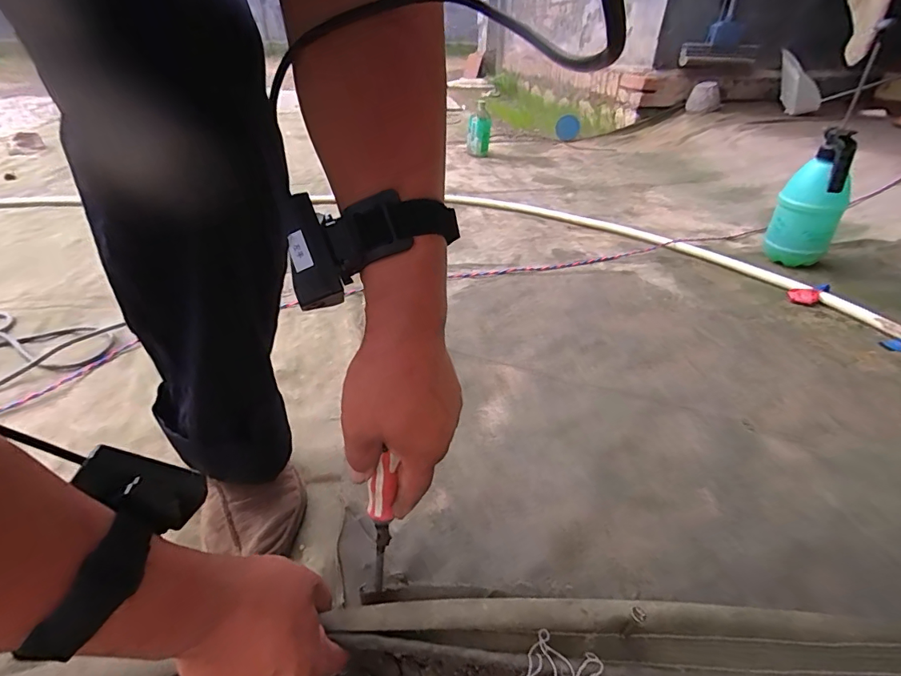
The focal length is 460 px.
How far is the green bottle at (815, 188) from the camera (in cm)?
96.1
